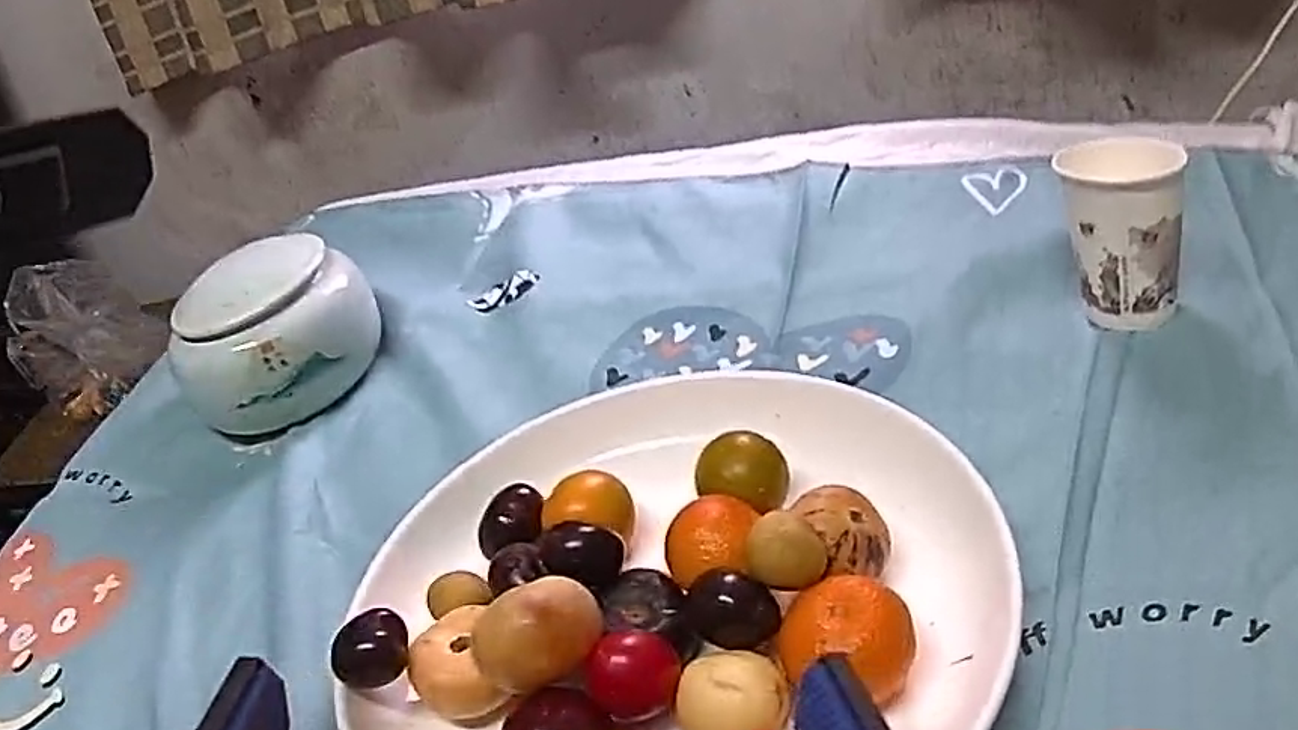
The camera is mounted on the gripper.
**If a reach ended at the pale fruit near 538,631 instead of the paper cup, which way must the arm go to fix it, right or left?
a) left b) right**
b

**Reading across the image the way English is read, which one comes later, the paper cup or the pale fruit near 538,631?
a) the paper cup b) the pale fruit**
a

